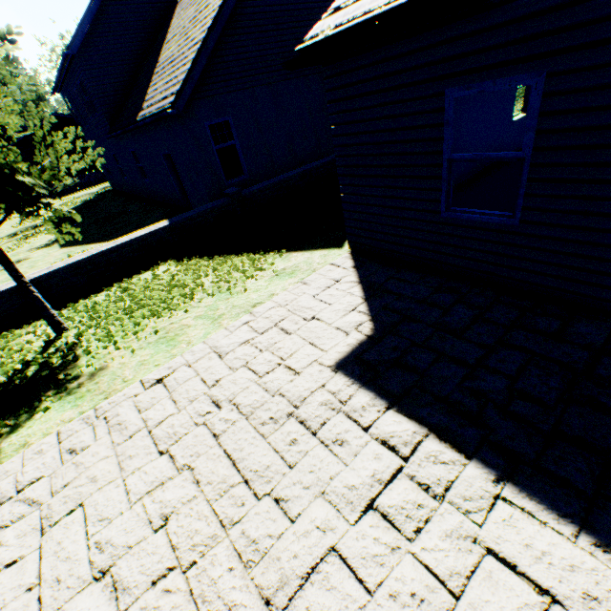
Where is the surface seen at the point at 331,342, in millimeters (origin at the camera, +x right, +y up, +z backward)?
(368, -515, -4277)

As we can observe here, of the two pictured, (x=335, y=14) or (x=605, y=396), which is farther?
(x=335, y=14)

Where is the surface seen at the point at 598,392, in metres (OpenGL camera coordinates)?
(2.78, -0.83, -2.90)

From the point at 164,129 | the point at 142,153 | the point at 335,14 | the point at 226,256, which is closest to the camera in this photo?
the point at 335,14

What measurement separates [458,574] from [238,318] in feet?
13.8

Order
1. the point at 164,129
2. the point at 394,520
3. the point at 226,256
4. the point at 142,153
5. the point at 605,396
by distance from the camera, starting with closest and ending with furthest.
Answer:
the point at 394,520 → the point at 605,396 → the point at 226,256 → the point at 164,129 → the point at 142,153

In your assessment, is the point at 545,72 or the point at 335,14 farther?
the point at 335,14

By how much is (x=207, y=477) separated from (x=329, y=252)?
16.0 feet

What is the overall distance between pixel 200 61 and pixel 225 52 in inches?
48.9

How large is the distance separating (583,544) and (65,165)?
837 centimetres

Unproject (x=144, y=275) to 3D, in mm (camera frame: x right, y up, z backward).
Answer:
(-4147, 775, -7875)

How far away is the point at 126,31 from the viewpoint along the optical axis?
15.6 metres

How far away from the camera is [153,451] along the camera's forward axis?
3.42 m

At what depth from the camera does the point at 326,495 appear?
267cm

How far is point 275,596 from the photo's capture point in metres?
2.19

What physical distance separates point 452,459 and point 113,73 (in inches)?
860

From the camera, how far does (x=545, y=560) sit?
2049mm

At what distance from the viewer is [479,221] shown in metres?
4.22

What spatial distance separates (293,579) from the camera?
2.25 m

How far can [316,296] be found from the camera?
533 cm

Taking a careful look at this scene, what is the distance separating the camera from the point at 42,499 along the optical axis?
10.6 feet

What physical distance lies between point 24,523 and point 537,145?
261 inches
